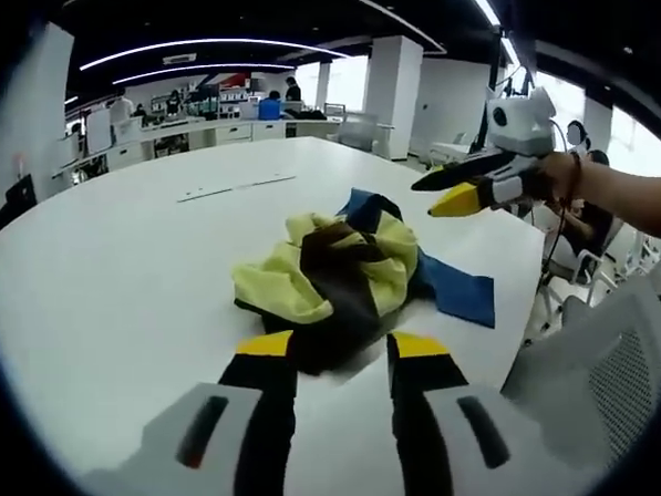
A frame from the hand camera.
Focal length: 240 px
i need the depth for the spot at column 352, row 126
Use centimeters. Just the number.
262.7

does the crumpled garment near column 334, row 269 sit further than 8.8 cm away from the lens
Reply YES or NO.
YES

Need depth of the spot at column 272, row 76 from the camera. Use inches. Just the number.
199.2

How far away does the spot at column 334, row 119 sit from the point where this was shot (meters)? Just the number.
2.815

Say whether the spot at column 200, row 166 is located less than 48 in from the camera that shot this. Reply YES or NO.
YES

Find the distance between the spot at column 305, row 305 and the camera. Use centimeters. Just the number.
17.9

